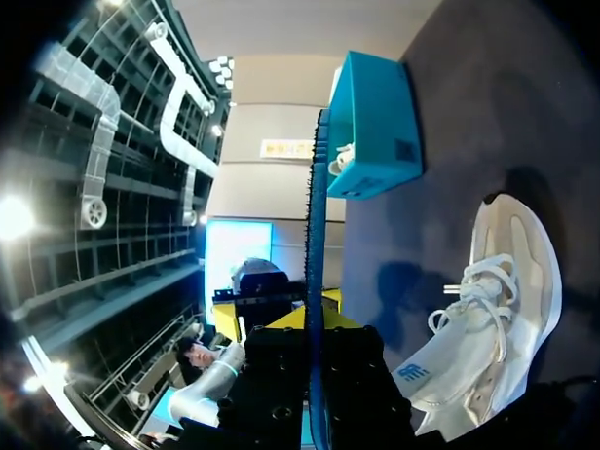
<question>Compare the depth of the spot at [285, 167] and the spot at [155, 131]; which is closer to the camera?</question>
<answer>the spot at [285, 167]</answer>
<question>Could you figure out which of the spot at [205, 147] and the spot at [171, 357] is farther away?</question>
<answer>the spot at [205, 147]</answer>
<question>Can you tell me whether the spot at [374, 263] or the spot at [166, 161] is closer to the camera?</question>
<answer>the spot at [374, 263]</answer>
<question>How far into the scene is the spot at [142, 187], counting from the camera? A rough figure will do. Say it as you would aloud.</question>
<answer>four hundred two centimetres</answer>
